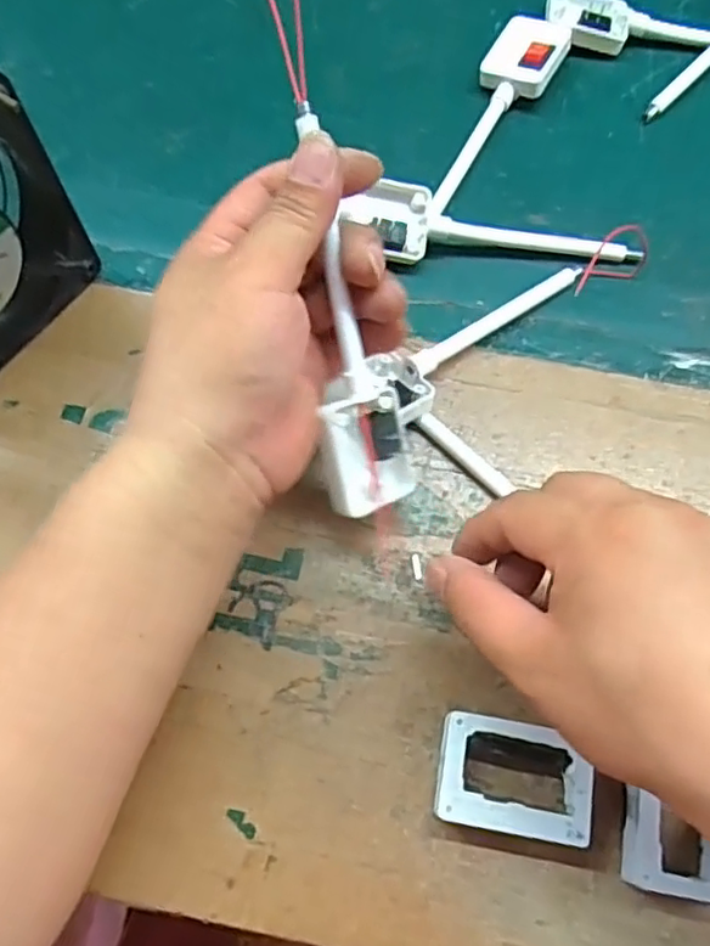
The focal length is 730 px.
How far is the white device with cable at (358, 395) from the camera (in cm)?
28.7
